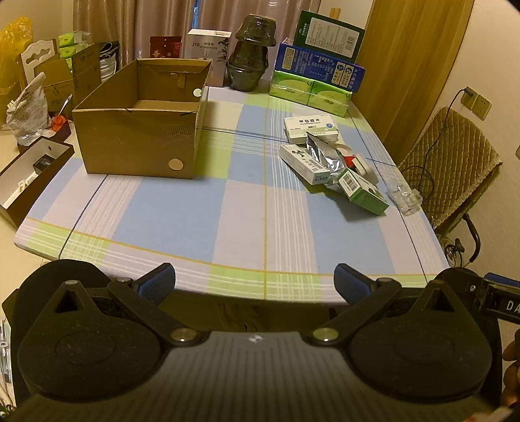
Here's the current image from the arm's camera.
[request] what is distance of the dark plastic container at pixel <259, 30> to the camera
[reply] around 57.3 cm
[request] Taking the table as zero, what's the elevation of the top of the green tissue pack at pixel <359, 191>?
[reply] around 7.3 cm
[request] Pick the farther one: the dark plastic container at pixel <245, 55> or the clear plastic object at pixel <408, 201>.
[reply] the dark plastic container
